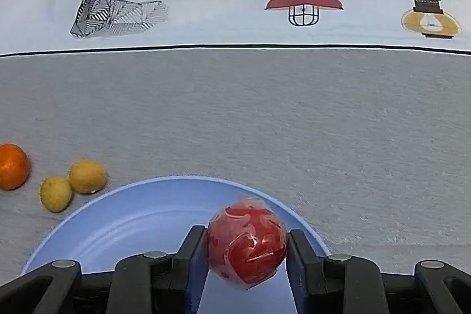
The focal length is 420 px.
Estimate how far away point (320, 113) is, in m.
0.341
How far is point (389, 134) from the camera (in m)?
0.317
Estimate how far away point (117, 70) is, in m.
0.410
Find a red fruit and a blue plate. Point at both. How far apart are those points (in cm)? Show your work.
Red fruit: pixel (247, 238), depth ≈ 13.2 cm
Blue plate: pixel (154, 213), depth ≈ 27.4 cm
Gap across the image ≈ 6.4 cm
Depth gap = 27.4 − 13.2 = 14.2 cm
Distance = √(gap across the image² + depth gap²) = √(6.4² + 14.2²) = 15.6 cm
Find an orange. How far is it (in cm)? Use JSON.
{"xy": [8, 167], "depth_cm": 30.0}
